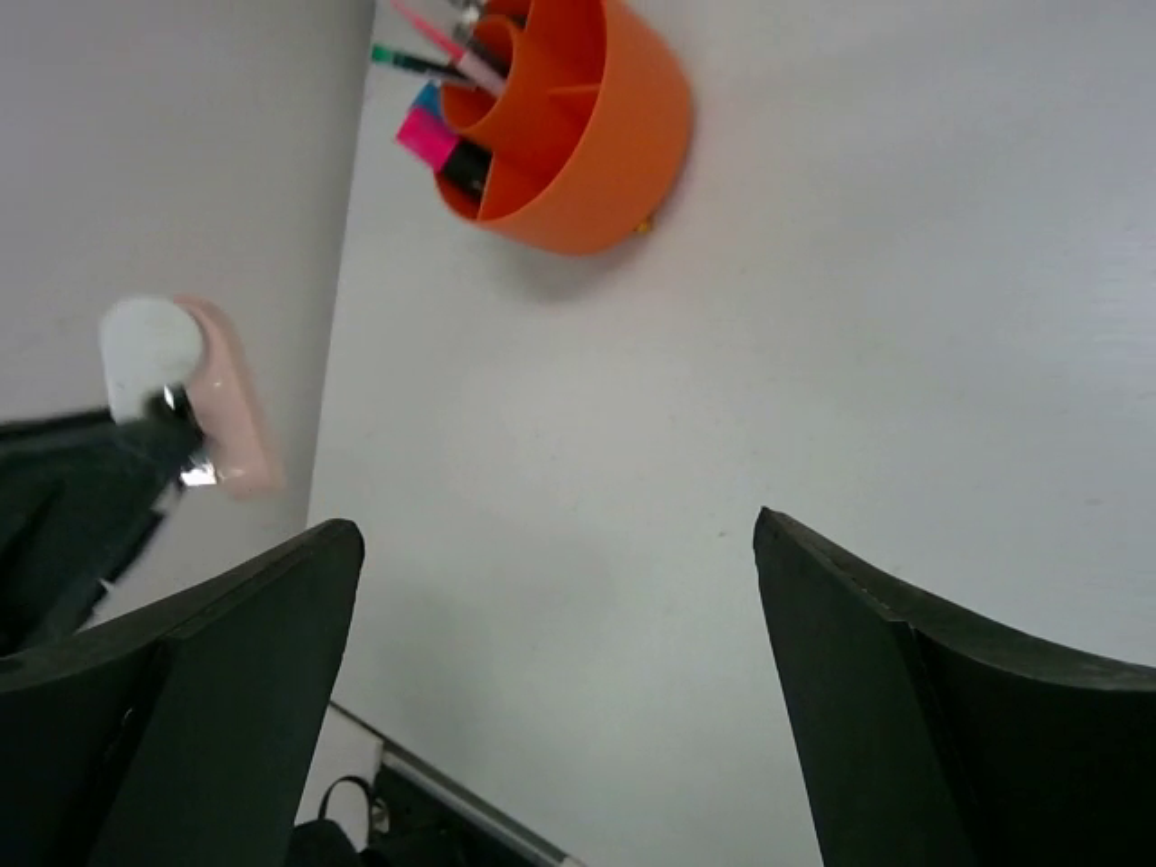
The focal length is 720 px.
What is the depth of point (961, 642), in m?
0.080
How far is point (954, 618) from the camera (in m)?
0.088
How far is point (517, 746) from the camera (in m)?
0.480
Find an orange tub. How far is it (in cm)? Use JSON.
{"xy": [607, 107], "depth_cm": 35.4}
